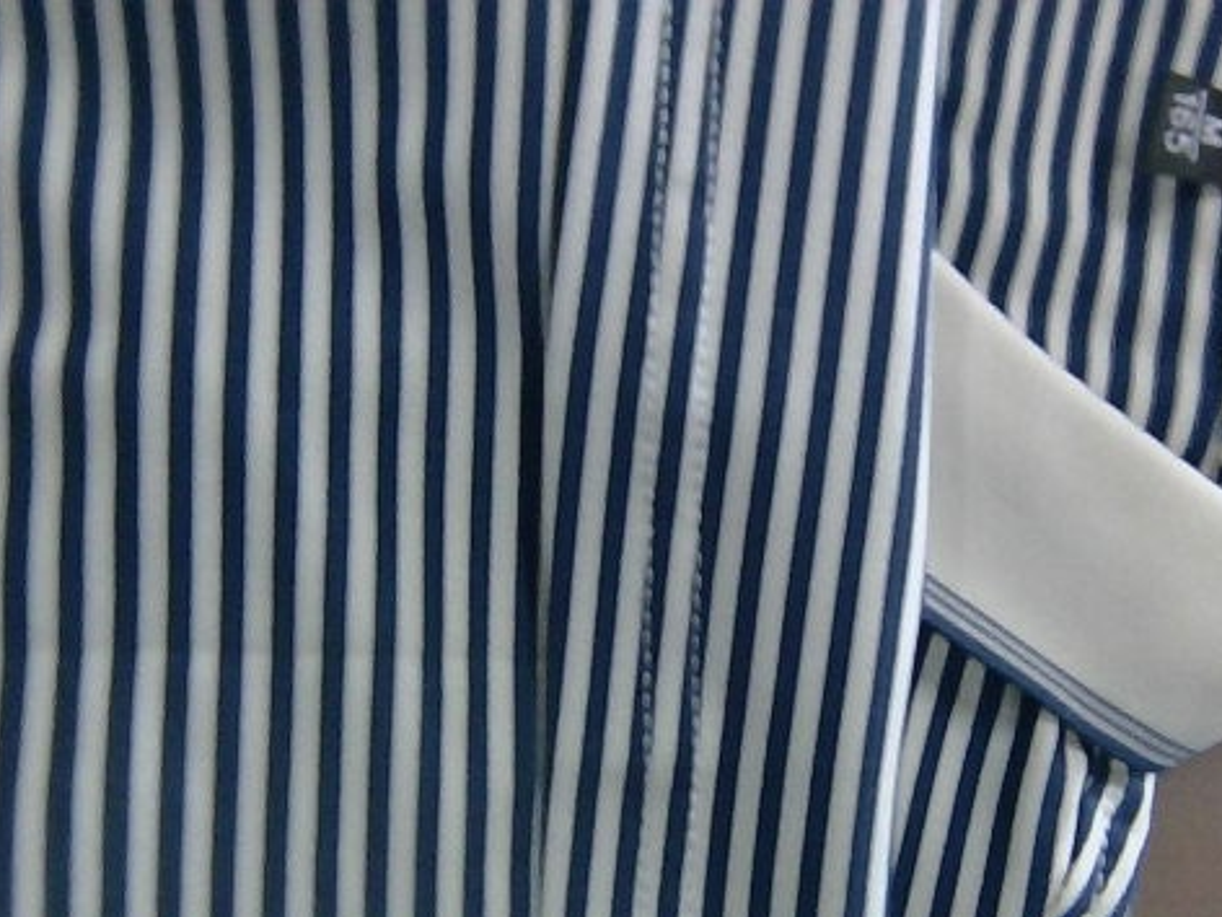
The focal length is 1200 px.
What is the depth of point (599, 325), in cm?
15.1
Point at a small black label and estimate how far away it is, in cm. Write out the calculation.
Pixel: (1189, 123)
Edge pixels: (1185, 177), (1199, 85)
Size in pixels = sqrt((1199 - 1185)^2 + (177 - 85)^2) = 93 px
Actual size ≈ 1.3 cm
Depth = focal length * actual size / size in pixels = 1200 * 1.3 / 93 = 16.8 cm
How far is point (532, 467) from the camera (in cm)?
15.7
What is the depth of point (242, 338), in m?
0.149
